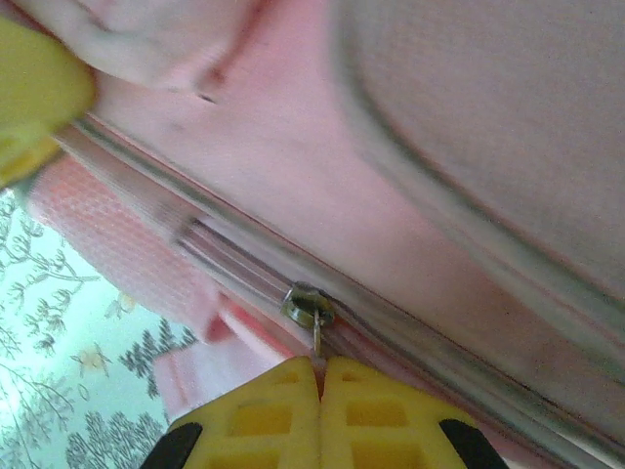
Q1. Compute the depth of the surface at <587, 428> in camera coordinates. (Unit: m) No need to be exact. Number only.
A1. 0.09

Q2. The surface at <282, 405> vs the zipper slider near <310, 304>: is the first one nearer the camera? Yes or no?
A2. Yes.

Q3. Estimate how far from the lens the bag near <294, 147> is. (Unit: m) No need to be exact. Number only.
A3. 0.10

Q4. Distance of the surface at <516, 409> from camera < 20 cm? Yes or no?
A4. Yes.

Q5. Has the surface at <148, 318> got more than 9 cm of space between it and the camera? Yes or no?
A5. Yes.

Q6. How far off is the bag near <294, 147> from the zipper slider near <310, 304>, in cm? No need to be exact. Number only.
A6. 4

